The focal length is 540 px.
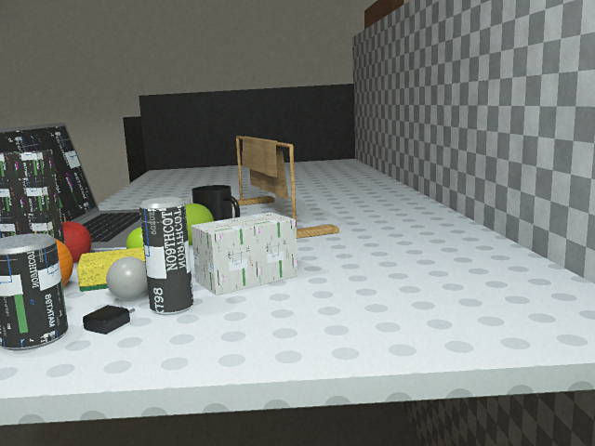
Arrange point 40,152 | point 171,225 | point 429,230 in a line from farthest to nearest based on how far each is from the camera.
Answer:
point 429,230 > point 40,152 > point 171,225

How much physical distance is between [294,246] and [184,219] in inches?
7.05

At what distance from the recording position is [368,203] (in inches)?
49.33

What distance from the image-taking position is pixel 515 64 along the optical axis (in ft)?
2.802

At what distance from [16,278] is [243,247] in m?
0.275

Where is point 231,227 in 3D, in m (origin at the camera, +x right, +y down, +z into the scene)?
(-0.086, 0.006, 0.706)

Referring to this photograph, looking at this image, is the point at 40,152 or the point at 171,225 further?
the point at 40,152

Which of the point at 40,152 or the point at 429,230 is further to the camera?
the point at 429,230

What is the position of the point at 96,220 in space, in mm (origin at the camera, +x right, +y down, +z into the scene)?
(-431, -5, 1134)

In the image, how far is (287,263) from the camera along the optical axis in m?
0.743

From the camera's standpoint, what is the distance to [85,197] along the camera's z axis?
1194 millimetres

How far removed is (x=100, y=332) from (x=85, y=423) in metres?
1.216

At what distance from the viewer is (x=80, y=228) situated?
2.787 feet

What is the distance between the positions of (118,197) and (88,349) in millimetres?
1019

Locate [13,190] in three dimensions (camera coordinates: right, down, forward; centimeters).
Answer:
(-40.7, -4.6, 75.2)

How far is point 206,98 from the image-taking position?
6.849 ft

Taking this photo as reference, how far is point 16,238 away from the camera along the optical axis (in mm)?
569

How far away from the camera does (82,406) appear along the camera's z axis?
0.468 meters

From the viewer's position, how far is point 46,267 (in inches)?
21.55

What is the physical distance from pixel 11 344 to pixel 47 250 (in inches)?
4.09

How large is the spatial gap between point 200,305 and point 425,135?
82.7 cm

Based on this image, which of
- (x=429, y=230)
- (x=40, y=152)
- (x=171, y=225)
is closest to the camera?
(x=171, y=225)
